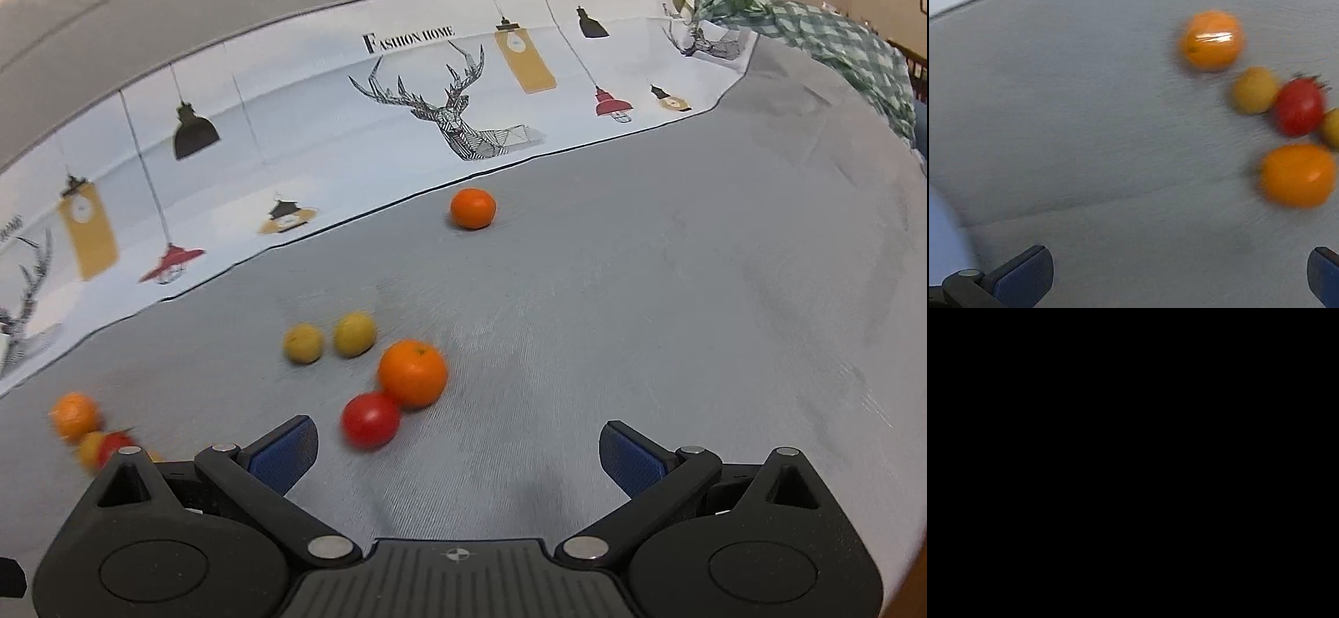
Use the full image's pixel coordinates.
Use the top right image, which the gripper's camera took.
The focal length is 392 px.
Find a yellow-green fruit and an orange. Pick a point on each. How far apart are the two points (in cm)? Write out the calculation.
Yellow-green fruit: pixel (1255, 91), depth ≈ 21.9 cm
Orange: pixel (1211, 40), depth ≈ 22.3 cm
Difference across the image ≈ 4.0 cm
Depth difference = 22.3 − 21.9 = 0.4 cm
Total distance = √(difference across the image² + depth difference²) = √(4.0² + 0.4²) = 4.0 cm
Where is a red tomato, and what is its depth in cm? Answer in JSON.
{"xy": [1299, 107], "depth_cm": 20.9}
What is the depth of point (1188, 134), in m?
0.234
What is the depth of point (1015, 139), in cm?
24.6
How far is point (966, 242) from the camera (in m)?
0.225
